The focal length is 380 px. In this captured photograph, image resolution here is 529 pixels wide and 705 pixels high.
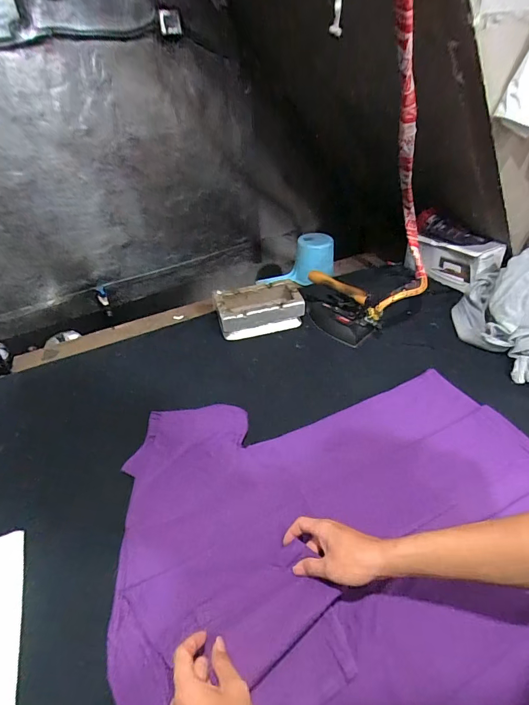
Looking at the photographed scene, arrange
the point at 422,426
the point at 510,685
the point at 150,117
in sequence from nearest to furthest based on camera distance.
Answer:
the point at 510,685, the point at 422,426, the point at 150,117

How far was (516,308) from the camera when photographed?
850mm

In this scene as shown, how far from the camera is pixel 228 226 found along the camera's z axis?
1.416 metres

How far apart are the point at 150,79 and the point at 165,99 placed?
60mm

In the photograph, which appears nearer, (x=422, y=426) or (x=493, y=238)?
(x=422, y=426)

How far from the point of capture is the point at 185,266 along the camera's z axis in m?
1.385

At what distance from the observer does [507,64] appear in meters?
0.643

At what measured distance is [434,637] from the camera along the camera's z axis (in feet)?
1.584

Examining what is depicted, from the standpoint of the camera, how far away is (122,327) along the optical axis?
42.60 inches

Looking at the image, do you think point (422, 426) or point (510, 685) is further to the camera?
point (422, 426)

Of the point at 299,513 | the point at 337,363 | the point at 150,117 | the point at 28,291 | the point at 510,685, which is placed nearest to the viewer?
the point at 510,685

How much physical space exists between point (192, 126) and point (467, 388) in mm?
1037

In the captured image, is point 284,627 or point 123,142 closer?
point 284,627

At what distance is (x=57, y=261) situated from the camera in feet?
3.810

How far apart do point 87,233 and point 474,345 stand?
1.120 m

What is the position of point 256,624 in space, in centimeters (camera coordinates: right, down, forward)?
(-1.1, 35.3, 49.7)

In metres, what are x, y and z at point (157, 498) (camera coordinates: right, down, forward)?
(-0.177, 0.242, 0.632)

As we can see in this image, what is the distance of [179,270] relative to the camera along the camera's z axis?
4.508 ft

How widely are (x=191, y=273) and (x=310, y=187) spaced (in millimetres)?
516

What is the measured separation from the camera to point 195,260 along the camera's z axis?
1.407 meters

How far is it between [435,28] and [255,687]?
0.962m

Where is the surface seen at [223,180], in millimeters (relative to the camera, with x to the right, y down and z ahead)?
(-138, -585, 1301)

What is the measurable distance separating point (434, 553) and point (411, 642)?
0.131 metres
